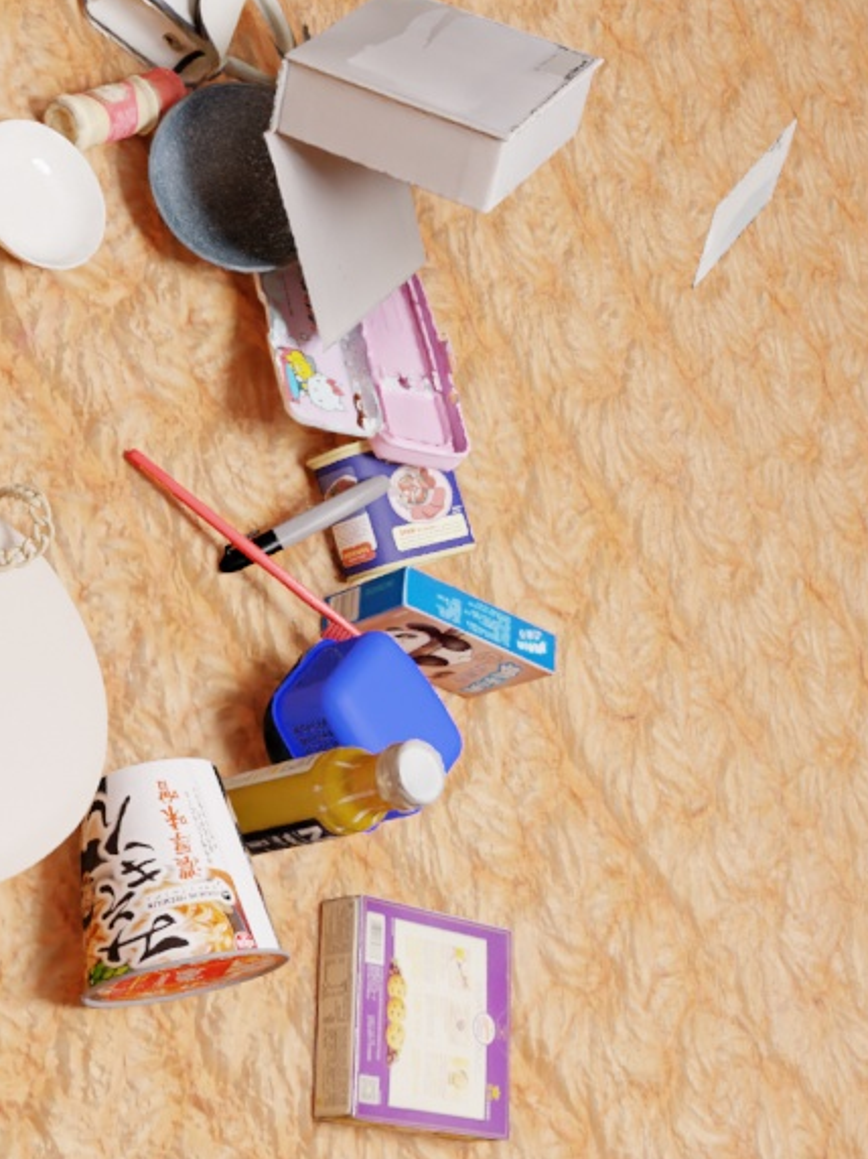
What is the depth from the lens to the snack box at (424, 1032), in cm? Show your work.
Edges: (411, 906), (411, 1129)
Real span parallel to the image plane ≈ 14.9 cm
Span in the image = 1129 - 906 = 223 px
Focal length ≈ 1860 px
Distance = focal length · real span / span in the image = 1860 · 14.9 / 223 = 124.3 cm
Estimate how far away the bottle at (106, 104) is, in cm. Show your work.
Edges: (48, 126), (187, 86)
Real span parallel to the image plane ≈ 9.9 cm
Span in the image = √((187 - 48)² + (126 - 86)²) = 145 px
Distance = focal length · real span / span in the image = 1860 · 9.9 / 145 = 127.0 cm
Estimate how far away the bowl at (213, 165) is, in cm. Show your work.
Edges: (232, 80), (232, 271)
Real span parallel to the image plane ≈ 13.5 cm
Span in the image = 271 - 80 = 191 px
Distance = focal length · real span / span in the image = 1860 · 13.5 / 191 = 131.5 cm
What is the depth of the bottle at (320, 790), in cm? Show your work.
Edges: (234, 819), (446, 765)
Real span parallel to the image plane ≈ 13.4 cm
Span in the image = √((446 - 234)² + (819 - 765)²) = 219 px
Distance = focal length · real span / span in the image = 1860 · 13.4 / 219 = 113.8 cm
